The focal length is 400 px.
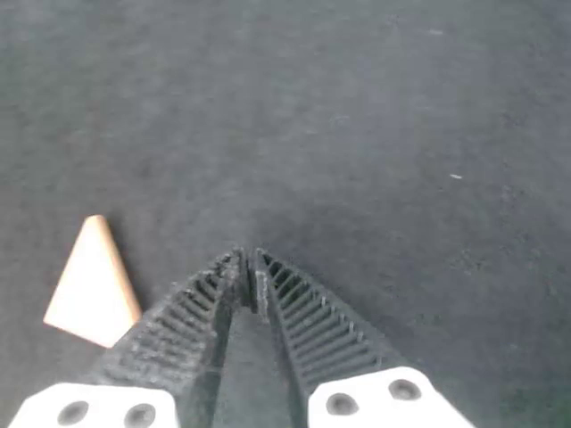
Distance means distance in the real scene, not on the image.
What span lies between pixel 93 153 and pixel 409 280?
0.366 ft

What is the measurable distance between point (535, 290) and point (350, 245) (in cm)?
6.3

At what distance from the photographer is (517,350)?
13.5 cm

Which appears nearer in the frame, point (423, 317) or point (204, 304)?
point (204, 304)

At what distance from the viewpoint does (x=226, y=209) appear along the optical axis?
13.3cm

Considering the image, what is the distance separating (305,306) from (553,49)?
0.382 ft

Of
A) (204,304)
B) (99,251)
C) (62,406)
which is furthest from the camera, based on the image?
(99,251)

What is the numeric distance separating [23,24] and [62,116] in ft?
0.106

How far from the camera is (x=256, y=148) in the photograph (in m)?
0.132

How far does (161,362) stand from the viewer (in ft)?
0.275

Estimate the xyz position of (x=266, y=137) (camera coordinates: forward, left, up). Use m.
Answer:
(0.132, 0.005, 0.023)

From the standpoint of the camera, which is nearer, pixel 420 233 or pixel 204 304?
pixel 204 304

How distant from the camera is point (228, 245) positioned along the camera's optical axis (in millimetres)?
133

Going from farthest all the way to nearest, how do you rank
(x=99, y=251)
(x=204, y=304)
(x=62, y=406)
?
1. (x=99, y=251)
2. (x=204, y=304)
3. (x=62, y=406)

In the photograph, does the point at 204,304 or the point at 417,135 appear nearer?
the point at 204,304

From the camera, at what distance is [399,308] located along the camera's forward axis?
134mm

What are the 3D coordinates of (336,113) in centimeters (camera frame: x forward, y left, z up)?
(13.2, -1.8, 3.1)

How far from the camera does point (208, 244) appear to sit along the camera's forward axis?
134 millimetres

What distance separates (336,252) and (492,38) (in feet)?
0.281

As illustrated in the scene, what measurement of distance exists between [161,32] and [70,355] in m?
0.110

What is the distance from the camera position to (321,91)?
0.132 meters

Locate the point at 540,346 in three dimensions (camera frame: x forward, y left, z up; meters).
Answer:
(0.135, -0.086, -0.046)

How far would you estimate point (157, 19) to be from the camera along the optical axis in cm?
13.1
